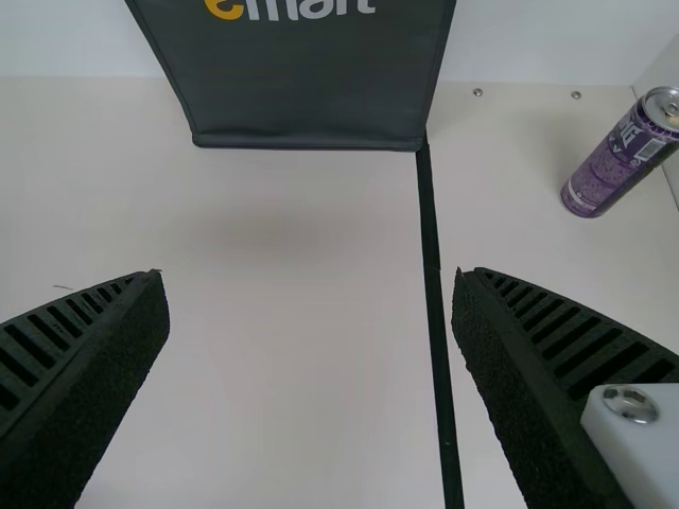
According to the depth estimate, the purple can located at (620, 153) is 41 cm from the camera.
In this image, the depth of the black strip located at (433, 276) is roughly 46 cm.
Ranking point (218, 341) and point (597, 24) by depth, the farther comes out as point (597, 24).
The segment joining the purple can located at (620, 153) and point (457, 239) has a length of 18 cm.
